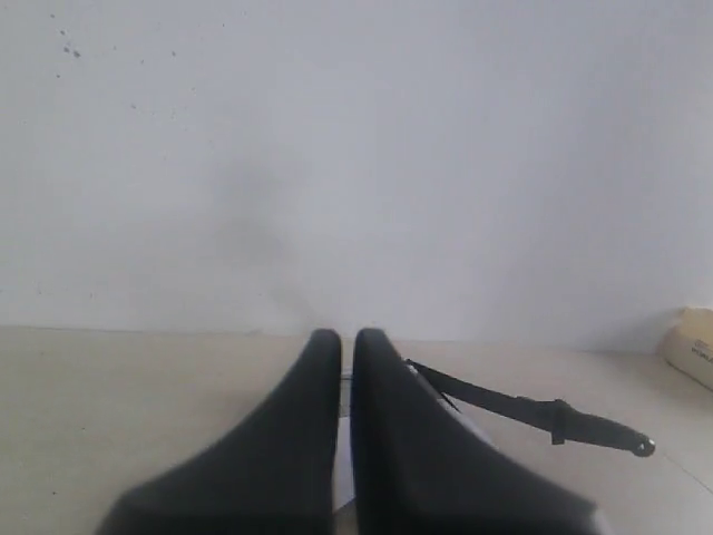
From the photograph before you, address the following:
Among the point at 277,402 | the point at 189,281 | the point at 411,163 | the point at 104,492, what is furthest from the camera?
the point at 411,163

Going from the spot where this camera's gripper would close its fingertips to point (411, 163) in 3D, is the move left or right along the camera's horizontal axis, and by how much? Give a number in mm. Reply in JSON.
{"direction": "right", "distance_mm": 91}

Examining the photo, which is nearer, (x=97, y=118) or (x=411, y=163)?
(x=97, y=118)

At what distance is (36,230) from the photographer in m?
0.592

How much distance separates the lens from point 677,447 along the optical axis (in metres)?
0.888

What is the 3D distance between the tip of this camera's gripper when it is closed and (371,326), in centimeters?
76.9

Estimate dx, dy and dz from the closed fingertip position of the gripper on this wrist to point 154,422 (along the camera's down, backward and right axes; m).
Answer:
(0.154, -0.429, -0.197)

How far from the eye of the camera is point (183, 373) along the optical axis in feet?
2.107

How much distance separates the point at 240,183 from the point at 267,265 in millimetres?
130

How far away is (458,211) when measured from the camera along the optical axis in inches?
33.47

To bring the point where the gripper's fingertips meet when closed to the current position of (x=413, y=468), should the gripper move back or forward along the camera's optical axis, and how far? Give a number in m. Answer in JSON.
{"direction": "back", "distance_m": 0.057}

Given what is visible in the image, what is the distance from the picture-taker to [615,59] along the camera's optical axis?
0.852 meters

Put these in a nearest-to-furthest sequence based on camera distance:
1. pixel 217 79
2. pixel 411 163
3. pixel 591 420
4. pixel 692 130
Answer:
1. pixel 591 420
2. pixel 217 79
3. pixel 411 163
4. pixel 692 130

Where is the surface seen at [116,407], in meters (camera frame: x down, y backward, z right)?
(0.167, -0.554, -0.237)

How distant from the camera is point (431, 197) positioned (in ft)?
2.673

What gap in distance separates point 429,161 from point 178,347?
1.411 ft

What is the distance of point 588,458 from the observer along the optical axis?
30.16 inches

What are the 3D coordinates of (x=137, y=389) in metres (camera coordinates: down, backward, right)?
(0.159, -0.590, -0.230)

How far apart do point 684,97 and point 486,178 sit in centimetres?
42.7

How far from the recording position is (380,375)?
0.093 meters

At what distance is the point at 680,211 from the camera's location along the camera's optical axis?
1119mm

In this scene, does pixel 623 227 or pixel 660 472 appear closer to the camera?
pixel 660 472

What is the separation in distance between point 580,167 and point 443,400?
488 millimetres

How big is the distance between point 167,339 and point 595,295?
0.858 metres

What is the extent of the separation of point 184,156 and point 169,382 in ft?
0.858

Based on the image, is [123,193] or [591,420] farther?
[123,193]

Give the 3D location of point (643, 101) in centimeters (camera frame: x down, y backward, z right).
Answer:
(-24.1, -92.2, 50.2)
